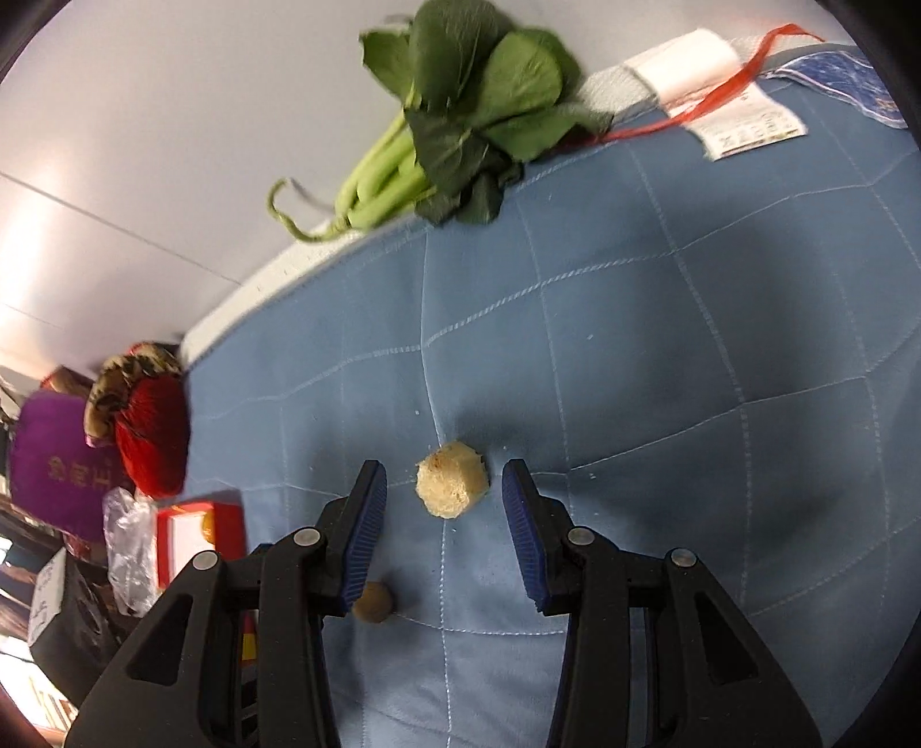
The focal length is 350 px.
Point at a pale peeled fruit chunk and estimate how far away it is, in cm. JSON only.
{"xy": [452, 487], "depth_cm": 13.6}
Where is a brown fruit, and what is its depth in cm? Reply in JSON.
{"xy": [373, 602], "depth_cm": 15.3}
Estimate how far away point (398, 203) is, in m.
0.201
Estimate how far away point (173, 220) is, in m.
0.238
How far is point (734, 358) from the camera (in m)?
0.093
